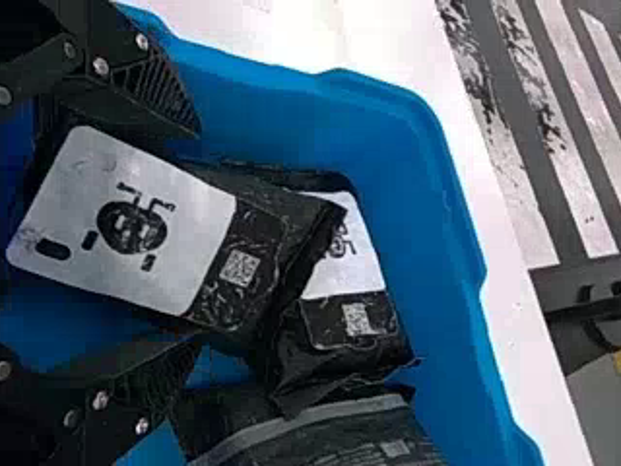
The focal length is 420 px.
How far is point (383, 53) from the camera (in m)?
0.39
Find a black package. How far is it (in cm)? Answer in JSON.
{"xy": [358, 432], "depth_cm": 18.3}
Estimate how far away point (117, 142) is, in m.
0.16
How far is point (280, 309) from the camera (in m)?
0.20
